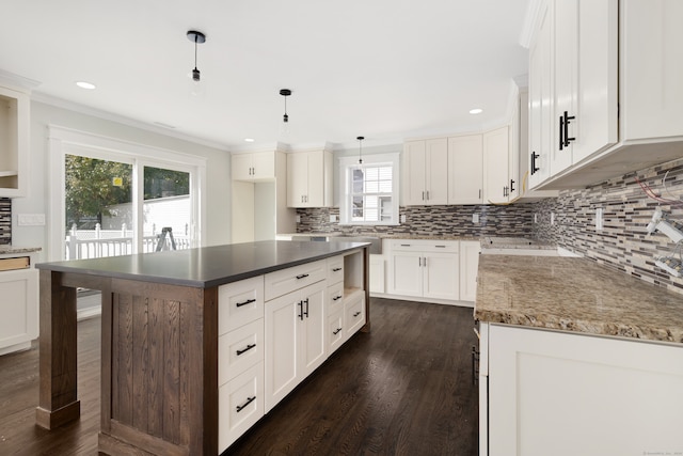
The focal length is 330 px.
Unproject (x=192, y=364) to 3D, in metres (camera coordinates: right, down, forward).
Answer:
(-0.62, 0.57, 1.37)

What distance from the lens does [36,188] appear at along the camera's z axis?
10.7ft

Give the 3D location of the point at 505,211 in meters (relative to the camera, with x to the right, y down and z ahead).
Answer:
(2.24, -0.22, 4.50)

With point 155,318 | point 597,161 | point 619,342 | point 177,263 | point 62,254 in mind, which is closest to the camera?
point 619,342

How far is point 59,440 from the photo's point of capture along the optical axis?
66.0 inches

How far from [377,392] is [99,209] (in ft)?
12.5

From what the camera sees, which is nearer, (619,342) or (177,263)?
(619,342)

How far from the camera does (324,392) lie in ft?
7.02

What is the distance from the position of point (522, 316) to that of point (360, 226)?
14.7 ft

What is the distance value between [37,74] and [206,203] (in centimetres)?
252

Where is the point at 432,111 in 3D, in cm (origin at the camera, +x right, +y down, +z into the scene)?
(105, -134, 379)

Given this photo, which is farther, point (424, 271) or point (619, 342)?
point (424, 271)

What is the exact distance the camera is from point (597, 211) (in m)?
1.82

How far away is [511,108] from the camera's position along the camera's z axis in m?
3.41

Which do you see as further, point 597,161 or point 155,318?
point 155,318

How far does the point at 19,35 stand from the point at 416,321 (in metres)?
4.07

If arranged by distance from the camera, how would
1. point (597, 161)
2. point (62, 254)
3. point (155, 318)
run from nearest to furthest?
point (597, 161) → point (155, 318) → point (62, 254)

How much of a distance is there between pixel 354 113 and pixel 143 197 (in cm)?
296

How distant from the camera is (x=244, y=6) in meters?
1.95

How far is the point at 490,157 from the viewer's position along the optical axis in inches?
167

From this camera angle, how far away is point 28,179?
117 inches

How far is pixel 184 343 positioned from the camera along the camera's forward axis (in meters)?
1.43

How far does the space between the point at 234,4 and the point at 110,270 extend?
1.62 metres
